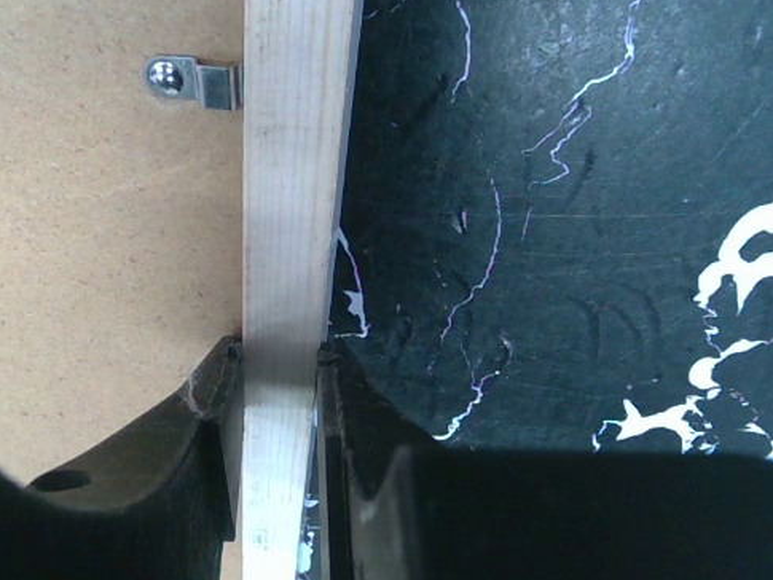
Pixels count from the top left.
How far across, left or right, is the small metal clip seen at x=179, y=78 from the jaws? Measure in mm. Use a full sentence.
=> Seen from the wrist camera, the small metal clip seen at x=179, y=78 is offset from the fingertips by 17 mm to the left.
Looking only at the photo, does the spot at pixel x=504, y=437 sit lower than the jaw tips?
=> Yes.
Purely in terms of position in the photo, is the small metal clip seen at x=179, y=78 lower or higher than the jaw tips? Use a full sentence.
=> The small metal clip seen at x=179, y=78 is higher in the photo.
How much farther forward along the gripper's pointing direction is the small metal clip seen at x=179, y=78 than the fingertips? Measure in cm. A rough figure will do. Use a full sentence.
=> The gripper's remaining advance to be level with the small metal clip seen at x=179, y=78 is 2 cm.
